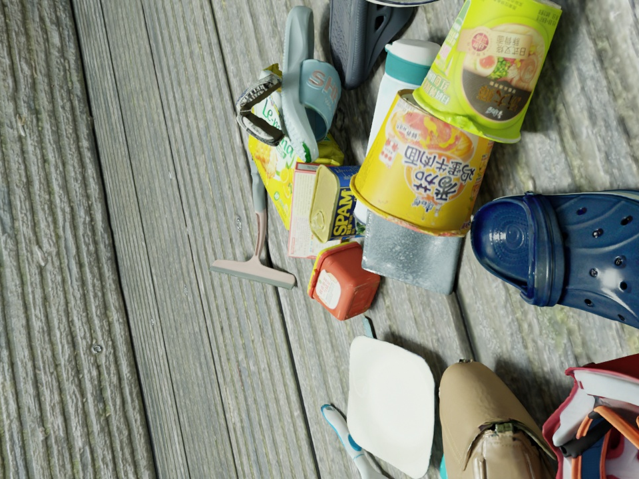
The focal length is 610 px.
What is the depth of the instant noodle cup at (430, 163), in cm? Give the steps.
Edge pixels: (360, 166), (469, 225)
Real size across the view ≈ 12.8 cm
Size in pixels = √((469 − 360)² + (225 − 166)²) = 124 px
Depth = focal length × real size ÷ size in pixels = 610 × 12.8 ÷ 124 = 63.0 cm
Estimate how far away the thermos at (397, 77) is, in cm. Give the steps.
Edge pixels: (427, 40), (354, 216)
Real size across the view ≈ 22.4 cm
Size in pixels = √((427 − 354)² + (216 − 40)²) = 191 px
Depth = focal length × real size ÷ size in pixels = 610 × 22.4 ÷ 191 = 71.5 cm
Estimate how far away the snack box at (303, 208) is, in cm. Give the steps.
Edge pixels: (309, 163), (301, 258)
Real size across the view ≈ 13.7 cm
Size in pixels = √((309 − 301)² + (258 − 163)²) = 95 px
Depth = focal length × real size ÷ size in pixels = 610 × 13.7 ÷ 95 = 88.0 cm
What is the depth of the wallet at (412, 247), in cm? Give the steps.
Edge pixels: (363, 240), (458, 267)
Real size across the view ≈ 11.6 cm
Size in pixels = √((458 − 363)² + (267 − 240)²) = 99 px
Depth = focal length × real size ÷ size in pixels = 610 × 11.6 ÷ 99 = 71.5 cm
